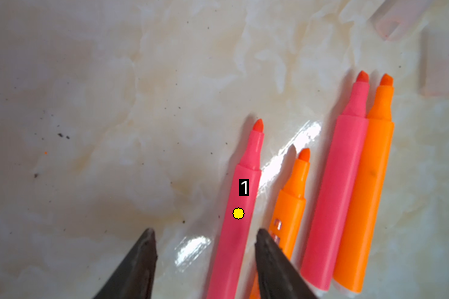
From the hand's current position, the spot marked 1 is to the right.
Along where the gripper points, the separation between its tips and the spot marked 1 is 18 millimeters.
